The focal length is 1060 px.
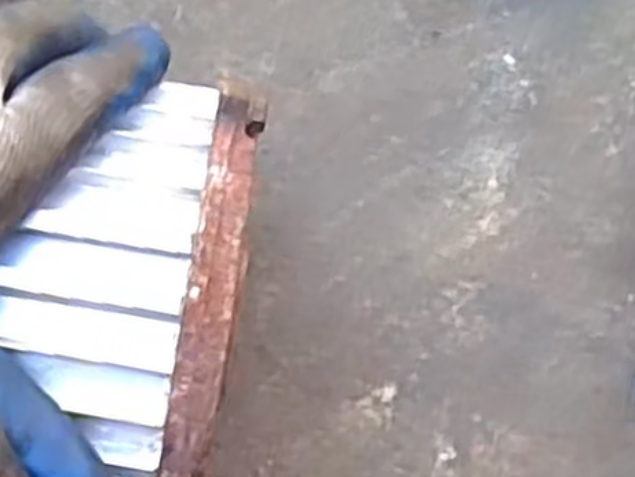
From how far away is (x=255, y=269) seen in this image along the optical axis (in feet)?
1.408

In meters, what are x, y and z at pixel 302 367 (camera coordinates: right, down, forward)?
(-0.006, 0.053, 0.437)

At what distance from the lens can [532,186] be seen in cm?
44.1

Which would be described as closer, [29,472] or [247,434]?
[29,472]

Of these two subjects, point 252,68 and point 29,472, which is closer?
point 29,472

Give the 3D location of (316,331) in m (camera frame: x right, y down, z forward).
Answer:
(-0.001, 0.038, 0.436)

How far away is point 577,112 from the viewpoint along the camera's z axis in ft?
1.443

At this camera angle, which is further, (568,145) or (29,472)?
(568,145)

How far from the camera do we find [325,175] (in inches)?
17.05

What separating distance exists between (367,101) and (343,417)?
0.429 ft

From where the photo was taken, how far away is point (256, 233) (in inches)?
16.85

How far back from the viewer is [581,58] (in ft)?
1.432

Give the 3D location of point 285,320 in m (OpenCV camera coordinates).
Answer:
(-0.013, 0.034, 0.433)

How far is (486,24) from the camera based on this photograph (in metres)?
0.432

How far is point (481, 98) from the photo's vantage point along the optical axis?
436 millimetres

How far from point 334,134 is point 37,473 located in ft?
0.687

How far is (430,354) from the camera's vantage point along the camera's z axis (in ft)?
1.452

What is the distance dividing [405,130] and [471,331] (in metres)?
0.088

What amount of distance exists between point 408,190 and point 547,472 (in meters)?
0.133

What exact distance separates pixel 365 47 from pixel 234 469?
18.1 centimetres

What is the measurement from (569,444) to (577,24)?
17.4cm
